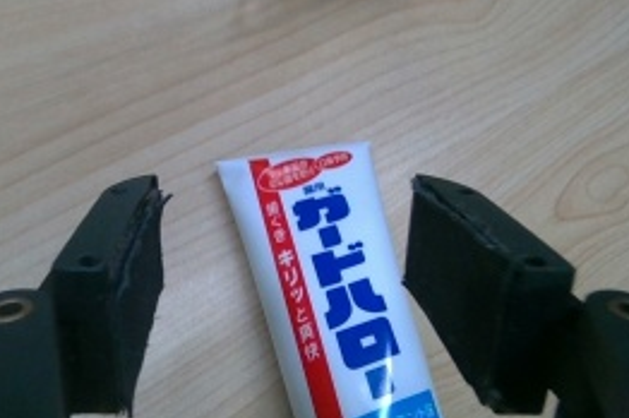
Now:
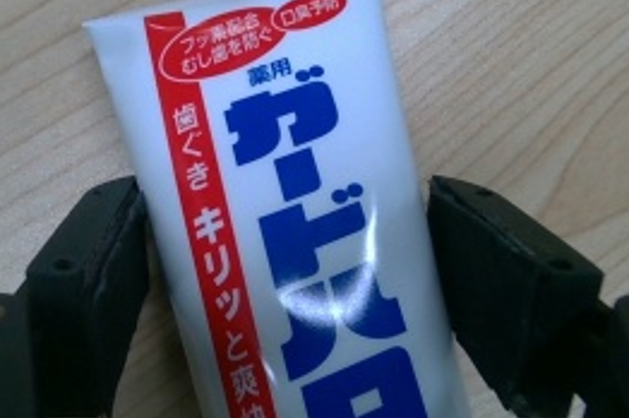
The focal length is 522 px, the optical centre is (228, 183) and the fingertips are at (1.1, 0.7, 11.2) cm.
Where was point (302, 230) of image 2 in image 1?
[333, 261]
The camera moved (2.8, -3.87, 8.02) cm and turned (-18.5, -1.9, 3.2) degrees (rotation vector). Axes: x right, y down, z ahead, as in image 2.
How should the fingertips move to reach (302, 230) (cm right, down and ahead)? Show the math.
In image 1: (333, 261)
Lens distortion: small
With the camera's turn undone = (333, 261) rotated by (18.5, 1.9, -3.2) degrees = (351, 84)
Parallax in y = 84 - 230 = -146 px
Pixels from centre = 84 - 183 = -99 px
Depth = (focal length * move down - pixels from centre * move ahead) / parallax = (522 * (-3.87) - (-99) * 8.02) / (-146) = (-2020.14 - (-793.98)) / (-146) = -1226.16 / (-146) = 8.4 cm
Right of the camera = (x - centre x) * depth / focal length = (302 - 228) * 8.4 / 522 = 1.2 cm
Down from the camera = (y - centre y) * depth / focal length = (230 - 183) * 8.4 / 522 = 0.8 cm
Offset = (right, down, depth) - fingertips = (1.2, 0.8, 8.4) - (1.1, 0.7, 11.2) = (0.1, 0.1, -2.8) cm
Is that point where the fingertips would close? maybe
